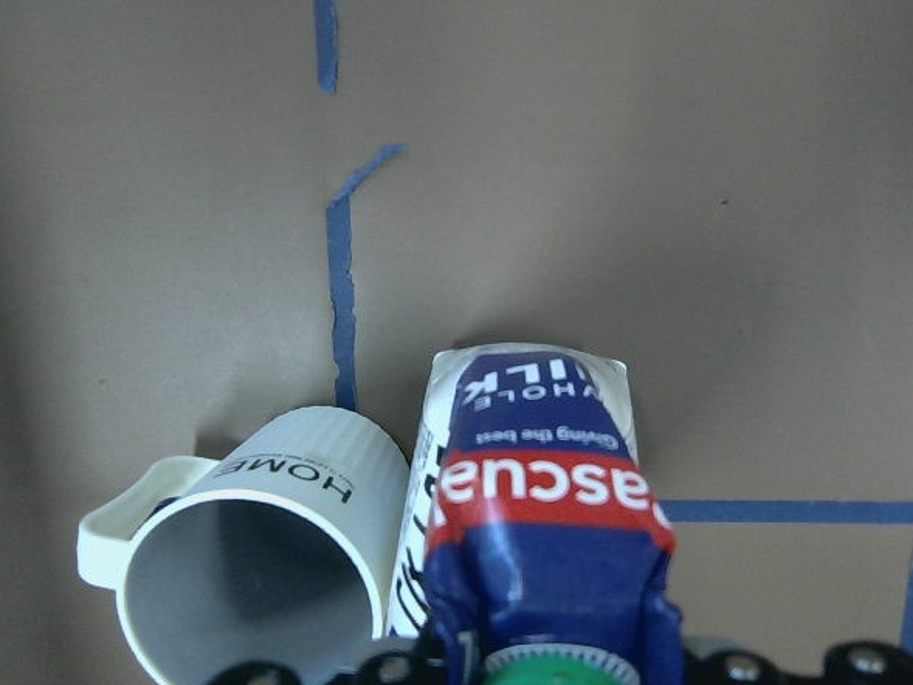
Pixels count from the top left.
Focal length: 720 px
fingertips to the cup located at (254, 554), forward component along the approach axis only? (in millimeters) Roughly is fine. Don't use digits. One hundred thirty-one millimetres.
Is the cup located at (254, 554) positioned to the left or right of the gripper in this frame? Left.
